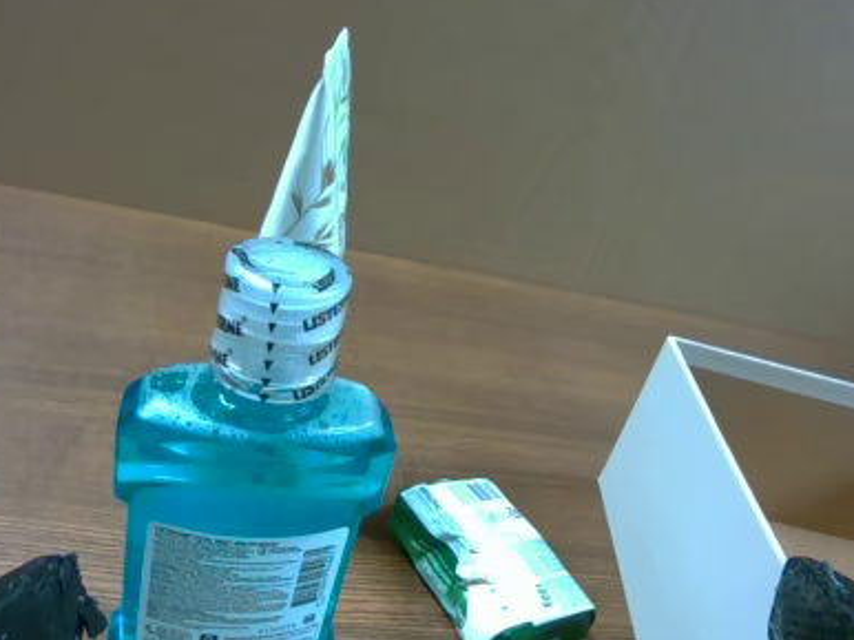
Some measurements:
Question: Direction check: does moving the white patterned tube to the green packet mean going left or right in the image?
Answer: right

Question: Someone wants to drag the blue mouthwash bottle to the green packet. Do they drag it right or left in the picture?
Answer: right

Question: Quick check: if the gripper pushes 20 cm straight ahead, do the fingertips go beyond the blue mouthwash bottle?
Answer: yep

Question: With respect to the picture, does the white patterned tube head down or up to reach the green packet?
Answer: down

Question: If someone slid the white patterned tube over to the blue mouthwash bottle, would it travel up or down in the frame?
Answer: down

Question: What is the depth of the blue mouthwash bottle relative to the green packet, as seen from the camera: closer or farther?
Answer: closer

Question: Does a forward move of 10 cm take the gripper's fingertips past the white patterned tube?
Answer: nope

